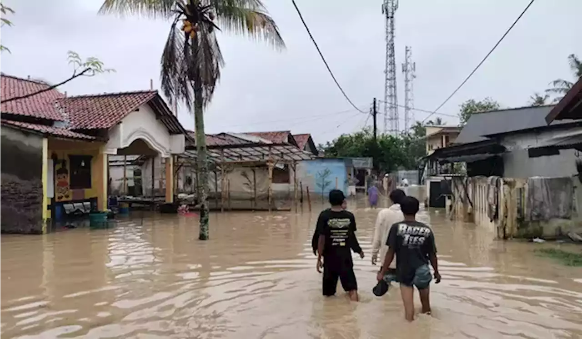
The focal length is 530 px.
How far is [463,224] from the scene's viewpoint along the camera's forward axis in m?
16.8

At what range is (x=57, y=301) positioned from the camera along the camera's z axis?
23.4 feet

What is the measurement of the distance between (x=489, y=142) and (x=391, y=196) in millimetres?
11641

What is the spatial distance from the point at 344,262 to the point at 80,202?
16.9m

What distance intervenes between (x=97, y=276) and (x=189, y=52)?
6.95 m

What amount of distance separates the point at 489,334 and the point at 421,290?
821mm

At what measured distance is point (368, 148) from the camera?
40406 mm

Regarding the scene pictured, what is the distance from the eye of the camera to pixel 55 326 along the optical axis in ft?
19.4

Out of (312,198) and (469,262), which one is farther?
(312,198)

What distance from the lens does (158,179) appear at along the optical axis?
3219 centimetres

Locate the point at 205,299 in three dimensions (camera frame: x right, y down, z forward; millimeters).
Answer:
(-1171, 1790, 7223)

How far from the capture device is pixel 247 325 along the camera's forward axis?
234 inches

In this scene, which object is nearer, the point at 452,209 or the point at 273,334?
the point at 273,334

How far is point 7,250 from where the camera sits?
12.2 m

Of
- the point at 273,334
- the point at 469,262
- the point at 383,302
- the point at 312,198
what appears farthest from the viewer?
the point at 312,198

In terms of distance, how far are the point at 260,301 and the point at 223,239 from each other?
7017mm

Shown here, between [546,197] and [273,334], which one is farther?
[546,197]

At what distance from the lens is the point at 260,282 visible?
8.36 metres

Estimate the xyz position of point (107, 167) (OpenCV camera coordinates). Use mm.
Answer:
(-7042, -61, 20125)

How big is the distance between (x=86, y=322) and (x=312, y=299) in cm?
284

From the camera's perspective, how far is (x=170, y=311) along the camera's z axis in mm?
6566

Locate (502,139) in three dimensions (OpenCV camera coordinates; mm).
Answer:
(6756, -967, 16812)

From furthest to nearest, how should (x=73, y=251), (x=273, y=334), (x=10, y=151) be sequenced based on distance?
(x=10, y=151) → (x=73, y=251) → (x=273, y=334)
